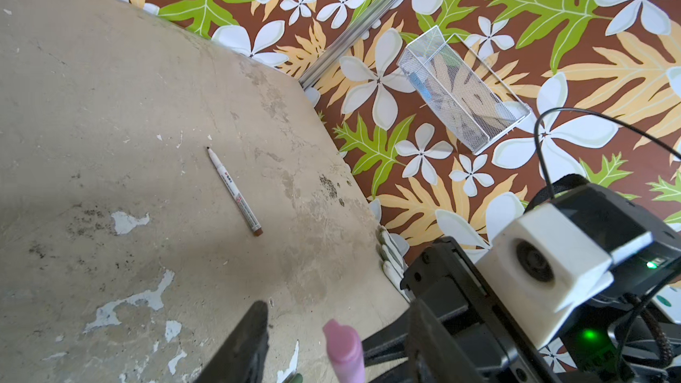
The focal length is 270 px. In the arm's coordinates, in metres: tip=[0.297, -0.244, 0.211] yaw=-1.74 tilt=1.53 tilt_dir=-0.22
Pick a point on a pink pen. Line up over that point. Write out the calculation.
Pink pen: pixel (344, 343)
Spot straight below the gripper: below the picture
Gap right in the picture ≈ 0.013 m
Gap up in the picture ≈ -0.001 m
Picture right, in the arm's axes = (cos(yaw), sin(yaw)) = (cos(-1.74), sin(-1.74)) = (-0.168, -0.986)
Picture up, in the arm's axes = (-sin(yaw), cos(yaw)) = (0.986, -0.168)
Move = gap right × picture right + gap up × picture up = 0.013 × (-0.168, -0.986) + (-0.001) × (0.986, -0.168) = (-0.003, -0.013) m
Goal = tip + move = (0.297, -0.244) + (-0.003, -0.013) = (0.294, -0.257) m
Length of the move = √((-0.003)² + (-0.013)²) = 0.013 m
Lined up before moving (within 0.02 m)? 0.013 < 0.02, so yes
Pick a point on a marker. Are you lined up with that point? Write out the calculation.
Marker: pixel (233, 190)
Spot straight below the gripper: below the picture
Gap right in the picture ≈ -0.004 m
Gap up in the picture ≈ 0.234 m
Picture right, in the arm's axes = (cos(yaw), sin(yaw)) = (cos(-1.74), sin(-1.74)) = (-0.168, -0.986)
Picture up, in the arm's axes = (-sin(yaw), cos(yaw)) = (0.986, -0.168)
Move = gap right × picture right + gap up × picture up = -0.004 × (-0.168, -0.986) + 0.234 × (0.986, -0.168) = (0.231, -0.035) m
Goal = tip + move = (0.297, -0.244) + (0.231, -0.035) = (0.528, -0.279) m
Length of the move = √(0.231² + (-0.035)²) = 0.234 m
Lined up (within 0.02 m)? 0.234 ≥ 0.02, so no
